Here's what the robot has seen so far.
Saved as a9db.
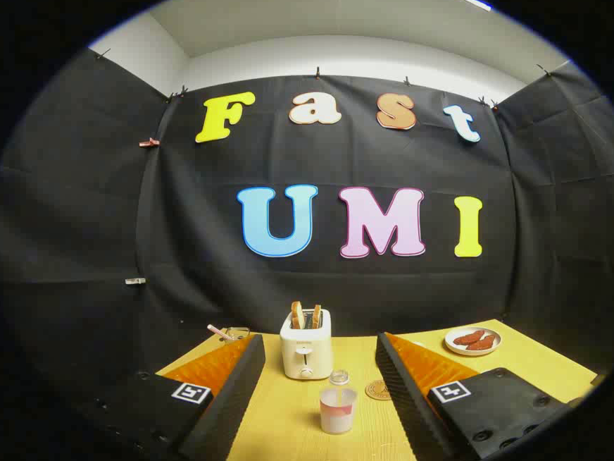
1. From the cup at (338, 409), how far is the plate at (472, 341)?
about 54.4 centimetres
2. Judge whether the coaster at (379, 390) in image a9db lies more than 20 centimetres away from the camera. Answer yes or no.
yes
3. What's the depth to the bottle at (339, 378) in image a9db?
about 26.4 centimetres
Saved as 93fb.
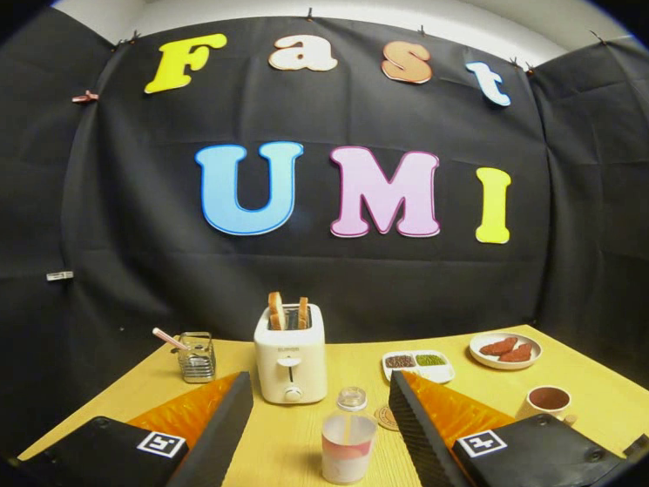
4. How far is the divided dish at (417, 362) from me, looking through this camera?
about 56.5 centimetres
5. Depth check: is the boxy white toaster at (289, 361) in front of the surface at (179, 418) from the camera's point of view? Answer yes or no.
no
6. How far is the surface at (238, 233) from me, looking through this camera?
about 76.6 centimetres
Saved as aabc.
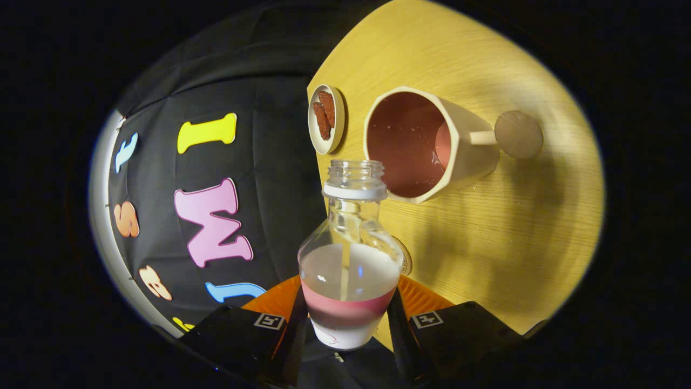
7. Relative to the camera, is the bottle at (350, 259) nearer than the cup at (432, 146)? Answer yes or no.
yes
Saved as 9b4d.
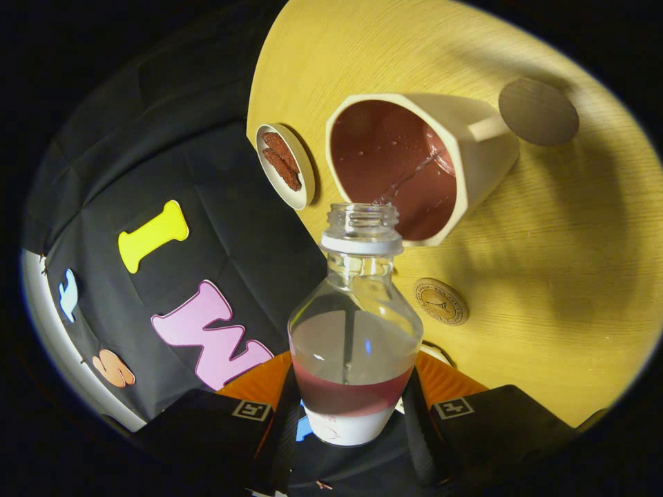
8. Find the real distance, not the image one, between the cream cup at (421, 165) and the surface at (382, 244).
about 12.2 centimetres
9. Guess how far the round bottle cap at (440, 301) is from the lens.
about 30.4 centimetres
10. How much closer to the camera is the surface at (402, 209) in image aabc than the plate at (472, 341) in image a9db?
21.2 centimetres
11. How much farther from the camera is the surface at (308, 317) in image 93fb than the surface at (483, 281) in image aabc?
37.2 centimetres
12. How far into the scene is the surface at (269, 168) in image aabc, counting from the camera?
about 62.2 centimetres
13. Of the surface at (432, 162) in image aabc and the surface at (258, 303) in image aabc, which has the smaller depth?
the surface at (258, 303) in image aabc
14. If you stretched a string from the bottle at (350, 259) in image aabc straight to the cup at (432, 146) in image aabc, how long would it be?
about 16.9 centimetres
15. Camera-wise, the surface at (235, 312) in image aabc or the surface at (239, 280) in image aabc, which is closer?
the surface at (235, 312) in image aabc
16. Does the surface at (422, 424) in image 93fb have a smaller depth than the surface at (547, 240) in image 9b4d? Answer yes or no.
yes
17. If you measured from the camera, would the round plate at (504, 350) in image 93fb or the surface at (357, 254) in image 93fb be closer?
the round plate at (504, 350) in image 93fb
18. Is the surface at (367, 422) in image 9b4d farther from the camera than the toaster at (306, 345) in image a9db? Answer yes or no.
no
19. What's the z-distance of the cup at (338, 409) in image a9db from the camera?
about 23.7 centimetres
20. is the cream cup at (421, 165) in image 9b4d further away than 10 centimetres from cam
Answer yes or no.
yes
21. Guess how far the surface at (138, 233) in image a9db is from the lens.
about 84.2 centimetres
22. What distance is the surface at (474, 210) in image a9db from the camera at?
about 86.5 centimetres
